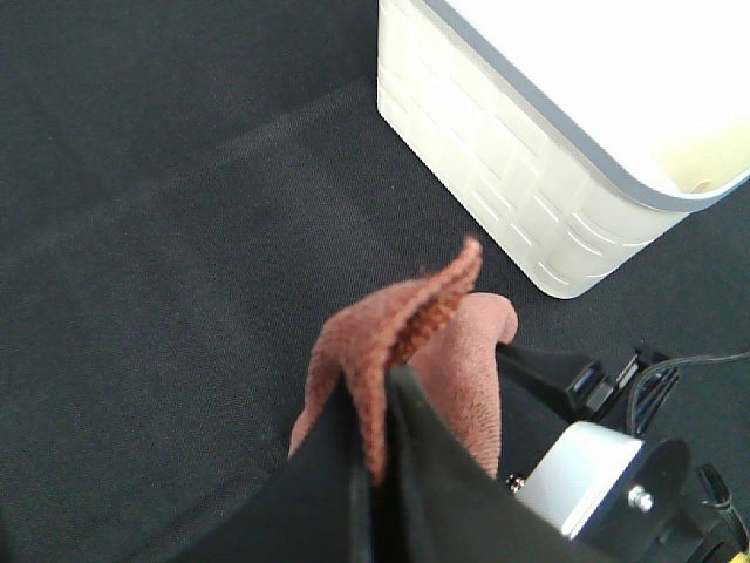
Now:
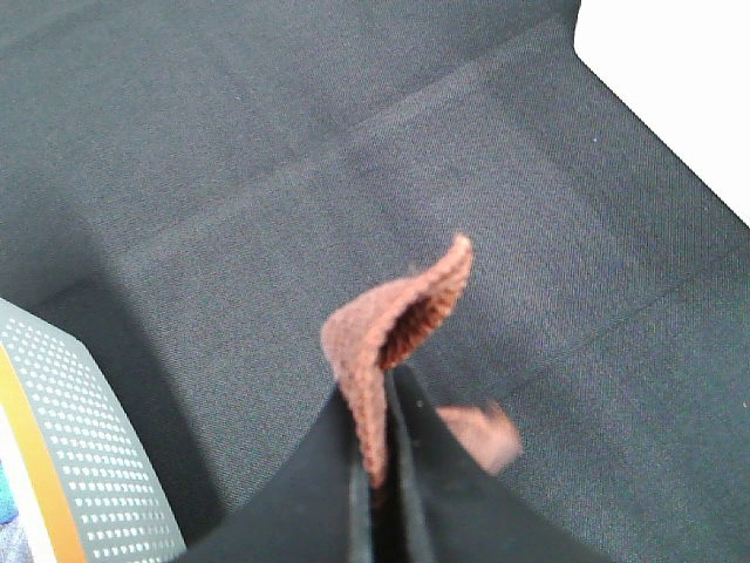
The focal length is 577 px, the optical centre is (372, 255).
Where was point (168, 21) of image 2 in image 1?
out of view
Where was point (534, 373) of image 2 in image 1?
hidden
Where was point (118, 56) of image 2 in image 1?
out of view
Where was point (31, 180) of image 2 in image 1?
out of view
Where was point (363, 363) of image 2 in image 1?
moved
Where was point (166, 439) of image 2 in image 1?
out of view
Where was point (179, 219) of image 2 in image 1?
out of view
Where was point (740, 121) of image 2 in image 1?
[495, 173]
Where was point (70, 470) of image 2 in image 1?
out of view
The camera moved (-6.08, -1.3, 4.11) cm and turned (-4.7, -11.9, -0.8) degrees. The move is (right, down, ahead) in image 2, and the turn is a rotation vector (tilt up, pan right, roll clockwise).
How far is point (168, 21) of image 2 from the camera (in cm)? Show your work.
In image 1: out of view, so can't triangulate
Depth ≈ 66.3 cm
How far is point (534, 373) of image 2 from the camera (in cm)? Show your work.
In image 1: hidden, so can't triangulate
Depth ≈ 47.1 cm
